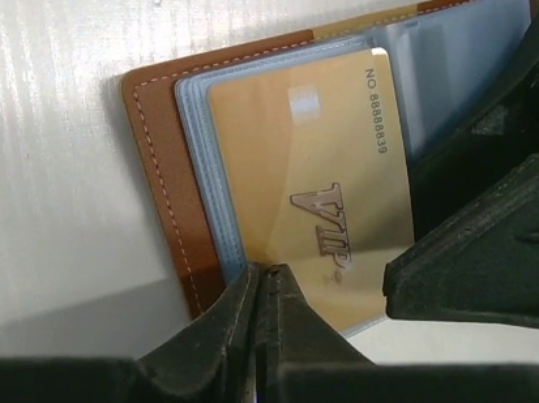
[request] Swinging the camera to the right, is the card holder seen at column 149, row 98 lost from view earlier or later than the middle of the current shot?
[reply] earlier
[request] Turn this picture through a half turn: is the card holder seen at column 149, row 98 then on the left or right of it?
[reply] right
